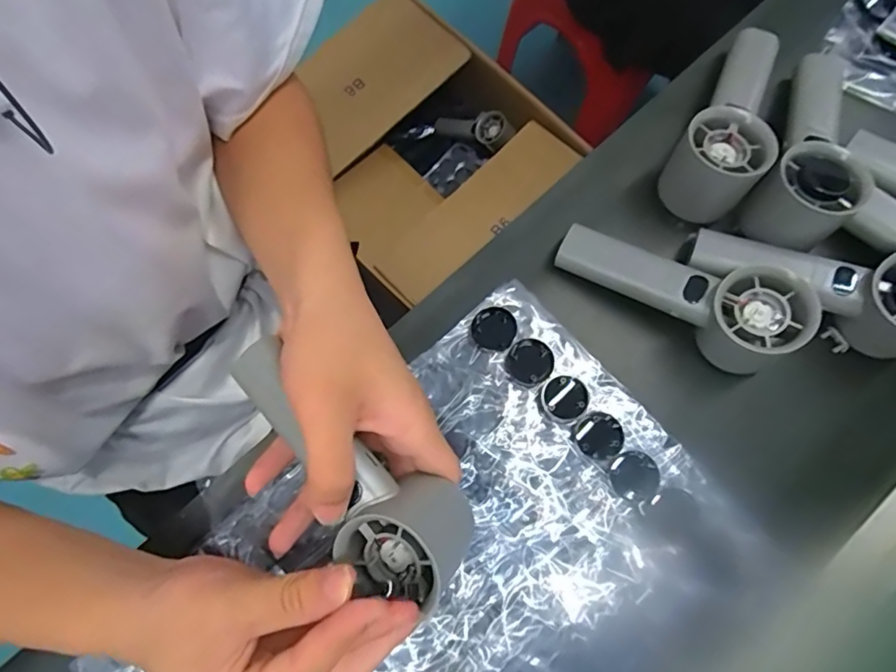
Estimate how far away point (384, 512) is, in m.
0.245
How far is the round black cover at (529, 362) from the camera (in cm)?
35.0
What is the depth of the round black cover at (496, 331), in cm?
36.1
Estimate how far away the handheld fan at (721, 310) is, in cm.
35.5
